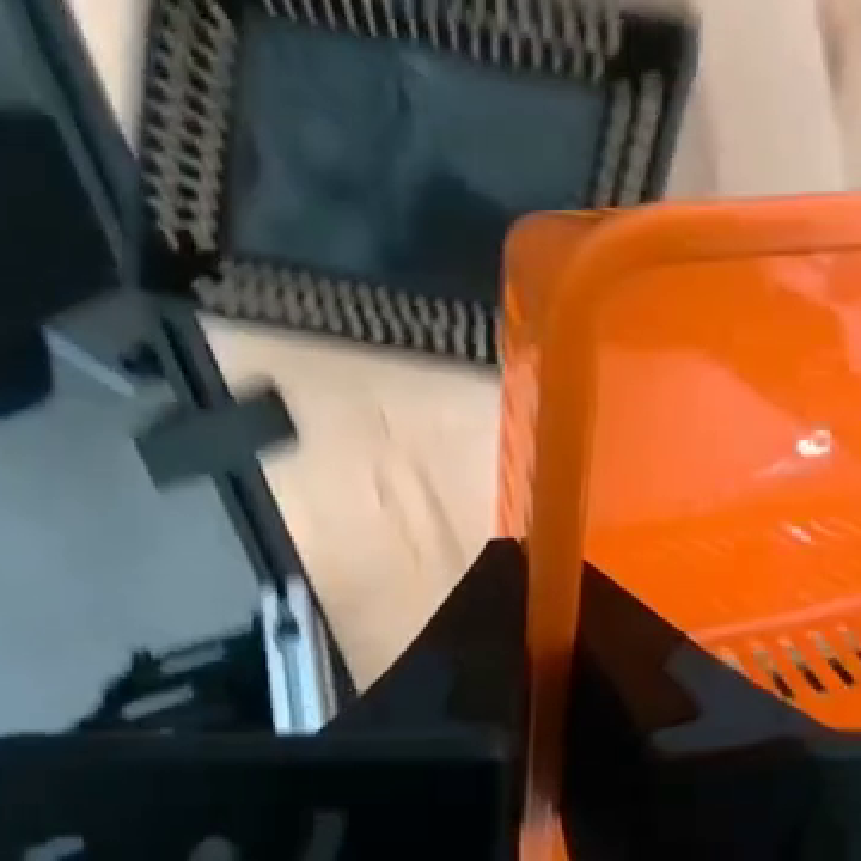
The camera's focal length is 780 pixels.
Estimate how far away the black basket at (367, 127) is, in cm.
27.8
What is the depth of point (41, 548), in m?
1.165
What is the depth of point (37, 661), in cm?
123.4
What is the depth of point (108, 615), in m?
1.201
